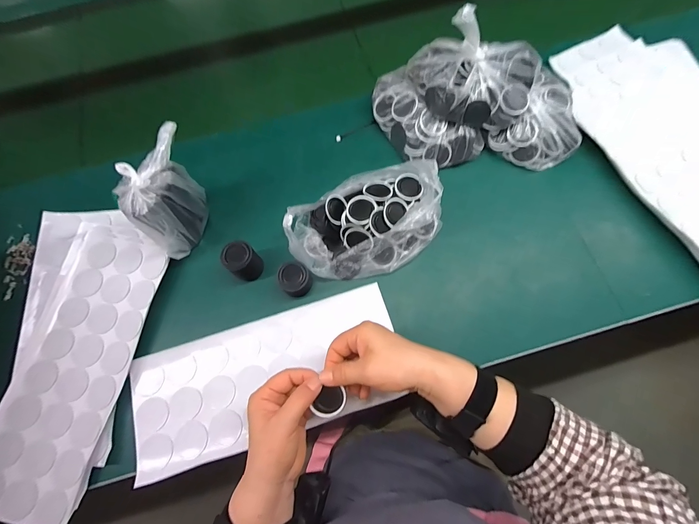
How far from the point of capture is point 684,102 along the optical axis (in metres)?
0.487

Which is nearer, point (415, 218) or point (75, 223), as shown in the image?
point (415, 218)

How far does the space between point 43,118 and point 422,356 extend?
2.816 feet

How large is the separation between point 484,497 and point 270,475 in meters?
0.293

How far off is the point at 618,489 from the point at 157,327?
19.13 inches

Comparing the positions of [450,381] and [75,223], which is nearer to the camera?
[450,381]

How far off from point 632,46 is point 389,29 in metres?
0.399

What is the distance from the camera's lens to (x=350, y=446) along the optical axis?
466 mm

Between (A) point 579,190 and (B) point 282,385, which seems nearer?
(B) point 282,385

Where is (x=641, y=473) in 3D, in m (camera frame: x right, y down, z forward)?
(0.228, 0.165, 0.249)

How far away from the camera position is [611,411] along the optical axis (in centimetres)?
113.1

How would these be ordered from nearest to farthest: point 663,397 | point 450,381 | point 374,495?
point 450,381 → point 374,495 → point 663,397

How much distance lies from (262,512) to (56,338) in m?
0.343

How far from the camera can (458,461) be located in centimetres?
44.3

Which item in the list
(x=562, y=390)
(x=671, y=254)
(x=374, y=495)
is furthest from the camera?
(x=562, y=390)

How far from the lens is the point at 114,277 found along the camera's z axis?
17.34 inches

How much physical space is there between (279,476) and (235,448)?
0.345ft

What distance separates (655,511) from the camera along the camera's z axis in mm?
222

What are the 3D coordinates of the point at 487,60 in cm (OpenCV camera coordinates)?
(17.8, -26.0, 41.2)

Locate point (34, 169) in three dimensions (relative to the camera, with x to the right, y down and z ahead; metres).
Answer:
(-0.636, -0.187, 0.648)

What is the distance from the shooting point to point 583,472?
255 millimetres

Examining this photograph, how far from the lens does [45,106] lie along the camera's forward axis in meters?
0.644

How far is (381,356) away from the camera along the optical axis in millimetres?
300
